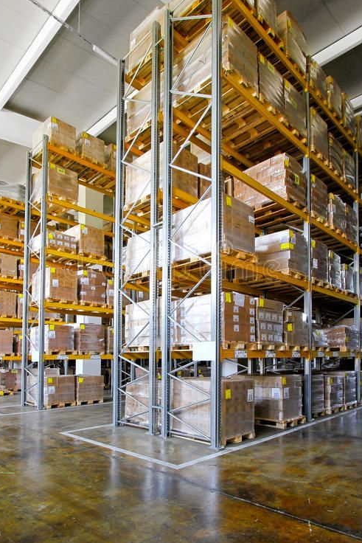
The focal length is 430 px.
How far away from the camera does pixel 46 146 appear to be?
9305 millimetres

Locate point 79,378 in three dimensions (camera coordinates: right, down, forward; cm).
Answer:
(-229, 239, 967)

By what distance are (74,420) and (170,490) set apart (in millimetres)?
4064

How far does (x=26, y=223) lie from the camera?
9706mm

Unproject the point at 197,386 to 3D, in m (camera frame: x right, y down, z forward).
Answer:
(0.22, 1.53, 5.71)

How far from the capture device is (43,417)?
788cm

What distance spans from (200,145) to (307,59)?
2.95m

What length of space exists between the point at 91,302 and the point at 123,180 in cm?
370

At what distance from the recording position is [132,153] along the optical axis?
7.75m

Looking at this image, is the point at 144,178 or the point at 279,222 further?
the point at 279,222

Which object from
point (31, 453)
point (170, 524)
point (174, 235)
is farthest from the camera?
point (174, 235)

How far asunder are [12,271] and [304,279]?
7.80 metres

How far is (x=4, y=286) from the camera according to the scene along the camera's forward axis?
41.0 ft

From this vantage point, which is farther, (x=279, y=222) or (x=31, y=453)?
(x=279, y=222)

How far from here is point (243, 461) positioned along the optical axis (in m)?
4.87

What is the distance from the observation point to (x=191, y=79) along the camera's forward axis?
633 cm

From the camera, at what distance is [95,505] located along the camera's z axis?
354 centimetres

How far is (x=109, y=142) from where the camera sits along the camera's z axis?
47.3 ft

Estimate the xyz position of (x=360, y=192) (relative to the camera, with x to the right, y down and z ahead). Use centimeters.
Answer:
(470, -207, 1116)

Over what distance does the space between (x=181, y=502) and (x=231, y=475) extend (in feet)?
2.98

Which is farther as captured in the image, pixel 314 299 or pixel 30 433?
pixel 314 299

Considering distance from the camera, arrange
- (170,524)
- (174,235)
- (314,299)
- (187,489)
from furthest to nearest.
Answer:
(314,299), (174,235), (187,489), (170,524)

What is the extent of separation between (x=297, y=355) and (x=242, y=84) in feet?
14.9
